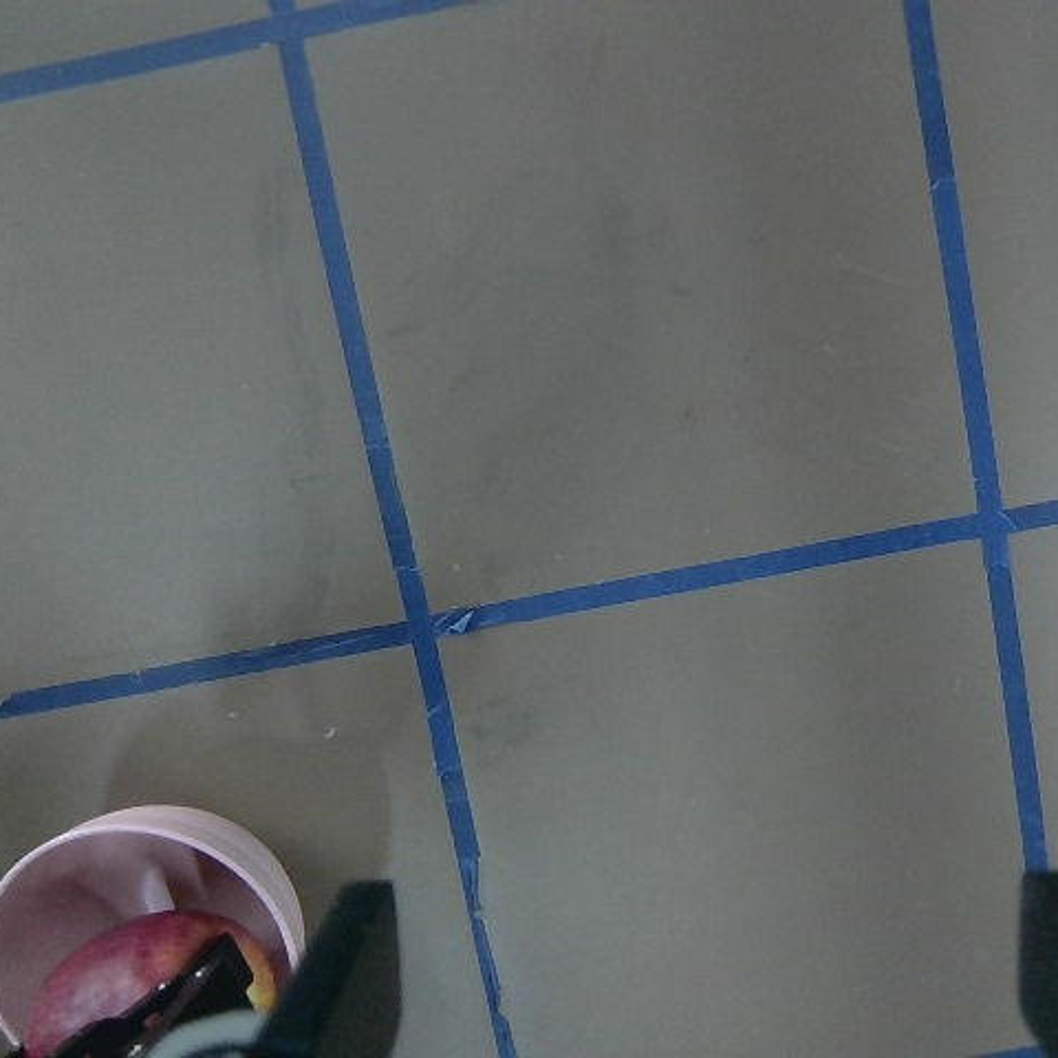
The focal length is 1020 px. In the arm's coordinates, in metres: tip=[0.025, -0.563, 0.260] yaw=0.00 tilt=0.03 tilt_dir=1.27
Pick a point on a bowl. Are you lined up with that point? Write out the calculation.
Bowl: pixel (115, 882)
Spot straight below the gripper: (656, 627)
Gap right in the picture ≈ -0.222 m
Gap up in the picture ≈ -0.099 m
Picture right, in the arm's axes = (cos(yaw), sin(yaw)) = (cos(0.00), sin(0.00)) = (1.000, 0.000)
Picture up, in the arm's axes = (-sin(yaw), cos(yaw)) = (0.000, 1.000)
Move = gap right * picture right + gap up * picture up = -0.222 * (1.000, 0.000) + (-0.099) * (0.000, 1.000) = (-0.222, -0.099) m
Goal = tip + move = (0.025, -0.563) + (-0.222, -0.099) = (-0.197, -0.662) m
Distance to move = sqrt((-0.222)^2 + (-0.099)^2) = 0.243 m
Lined up (within 0.02 m)? 0.243 >= 0.02, so no
